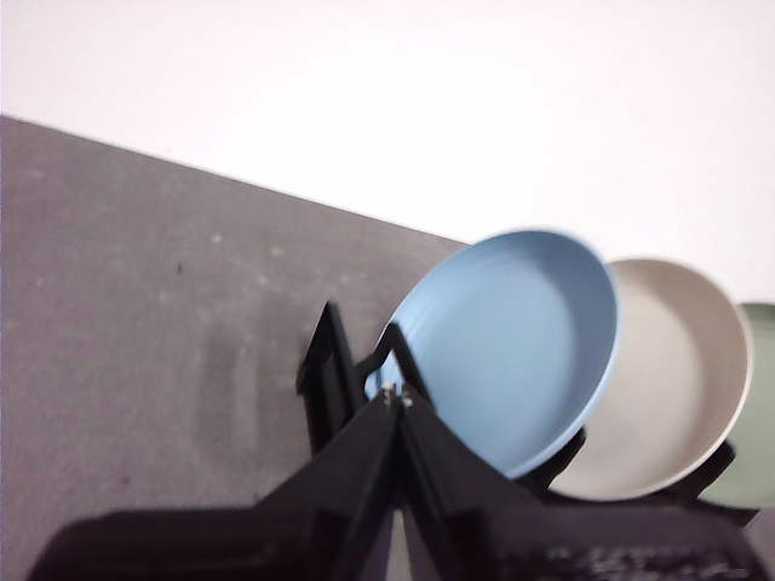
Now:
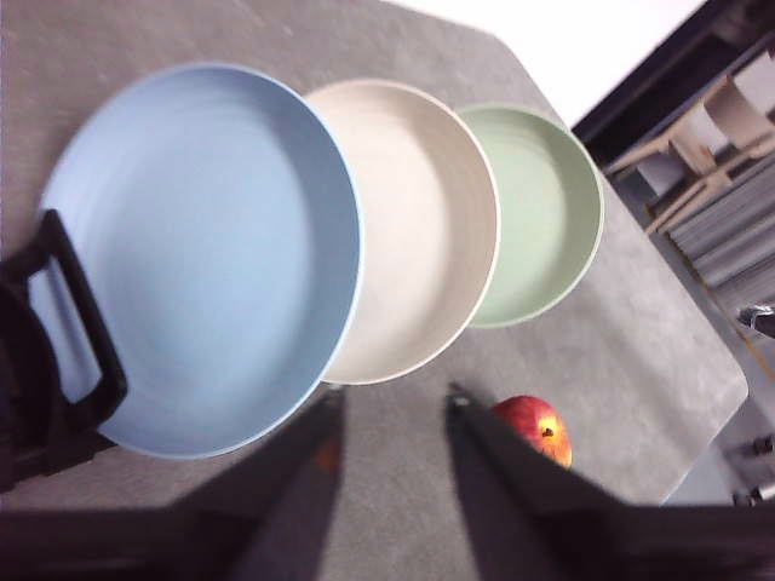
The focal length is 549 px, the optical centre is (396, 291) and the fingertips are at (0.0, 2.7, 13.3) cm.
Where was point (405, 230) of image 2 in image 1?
[657, 374]
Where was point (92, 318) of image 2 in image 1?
[417, 375]
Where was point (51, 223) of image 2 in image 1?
[392, 328]
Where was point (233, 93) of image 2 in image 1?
[521, 251]
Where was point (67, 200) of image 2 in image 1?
[405, 319]
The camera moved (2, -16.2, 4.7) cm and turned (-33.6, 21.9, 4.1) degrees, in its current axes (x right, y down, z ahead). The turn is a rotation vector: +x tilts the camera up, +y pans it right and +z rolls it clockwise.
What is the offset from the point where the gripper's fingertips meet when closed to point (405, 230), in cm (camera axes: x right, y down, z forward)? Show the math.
In image 1: (657, 374)
Lens distortion: small
With the camera's turn undone = (657, 374) rotated by (33.6, -21.9, -4.1) degrees = (430, 28)
Shift in y = 28 − 230 = -202 px
Pixels from centre = 28 − 291 = -263 px
Depth = (focal length × move down − pixels from centre × move ahead) ÷ shift = (549 × (-16.2) − (-263) × 4.7) ÷ (-202) = (-8893.8 − (-1236.1)) ÷ (-202) = -7657.7 ÷ (-202) = 37.9 cm
Right of the camera = (x − centre x) × depth ÷ focal length = (405 − 396) × 37.9 ÷ 549 = 0.6 cm
Down from the camera = (y − centre y) × depth ÷ focal length = (230 − 291) × 37.9 ÷ 549 = -4.2 cm
Offset = (right, down, depth) − fingertips = (0.6, -4.2, 37.9) − (0.0, 2.7, 13.3) = (0.6, -6.9, 24.6) cm
Between the fingers? no
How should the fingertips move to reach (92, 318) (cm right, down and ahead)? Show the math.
In image 1: (417, 375)
Lens distortion: small
With the camera's turn undone = (417, 375) rotated by (33.6, -21.9, -4.1) degrees = (178, 33)
Shift in y = 33 − 318 = -285 px
Pixels from centre = 33 − 291 = -258 px
Depth = (focal length × move down − pixels from centre × move ahead) ÷ shift = (549 × (-16.2) − (-258) × 4.7) ÷ (-285) = (-8893.8 − (-1212.6)) ÷ (-285) = -7681.2 ÷ (-285) = 27.0 cm
Right of the camera = (x − centre x) × depth ÷ focal length = (92 − 396) × 27.0 ÷ 549 = -15.0 cm
Down from the camera = (y − centre y) × depth ÷ focal length = (318 − 291) × 27.0 ÷ 549 = 1.3 cm
Offset = (right, down, depth) − fingertips = (-15.0, 1.3, 27.0) − (0.0, 2.7, 13.3) = (-15.0, -1.4, 13.7) cm
Between the fingers? no
